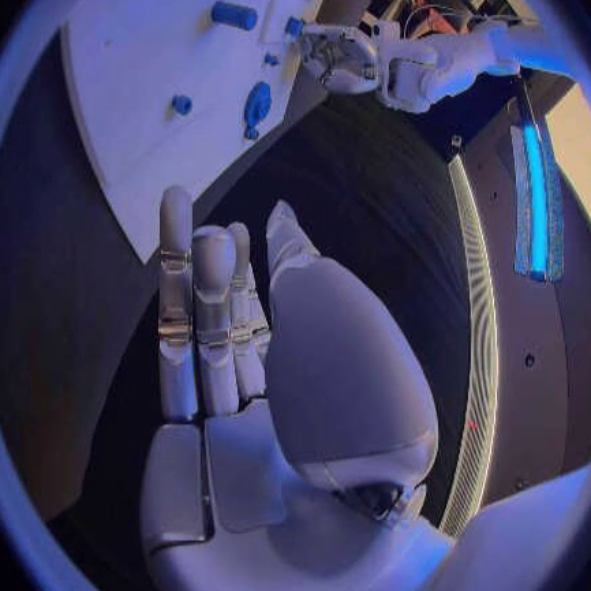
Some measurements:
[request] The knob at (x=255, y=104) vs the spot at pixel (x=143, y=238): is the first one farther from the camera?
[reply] Yep
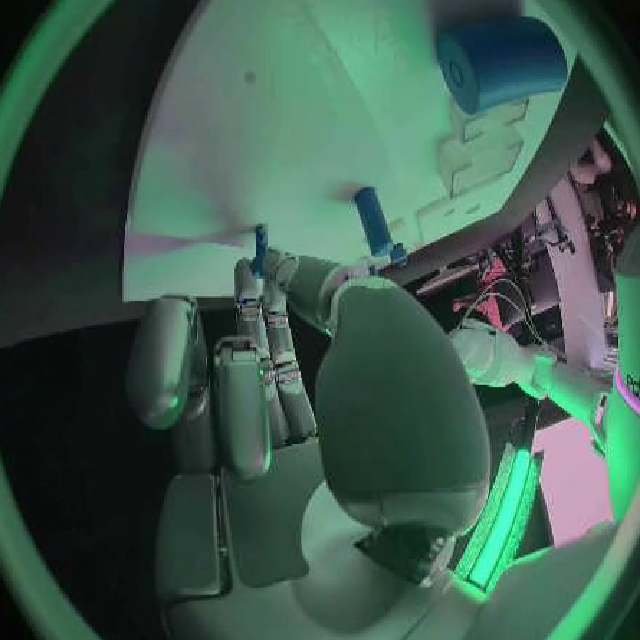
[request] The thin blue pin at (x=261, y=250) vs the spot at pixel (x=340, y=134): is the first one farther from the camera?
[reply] Yep
